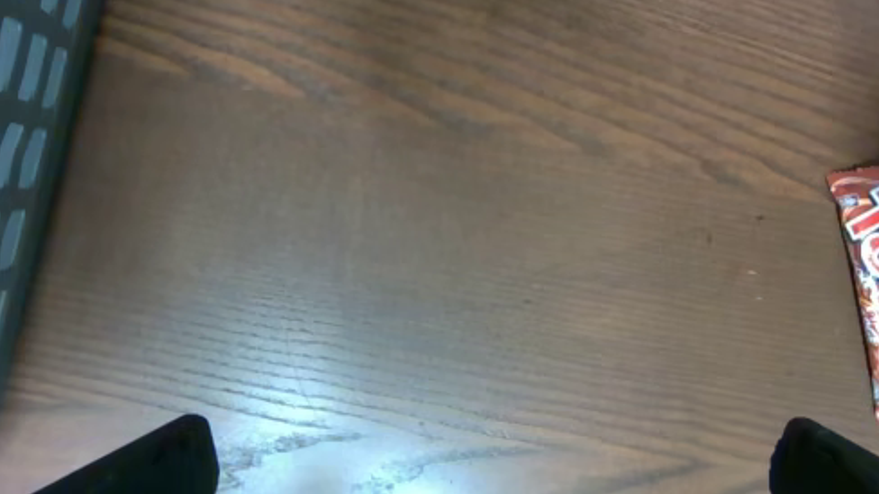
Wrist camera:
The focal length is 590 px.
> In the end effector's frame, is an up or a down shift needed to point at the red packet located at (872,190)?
Down
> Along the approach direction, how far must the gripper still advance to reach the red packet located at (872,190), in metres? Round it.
0.29 metres
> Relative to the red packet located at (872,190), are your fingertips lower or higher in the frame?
Lower
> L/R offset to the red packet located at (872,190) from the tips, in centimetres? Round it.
Right: 26 centimetres
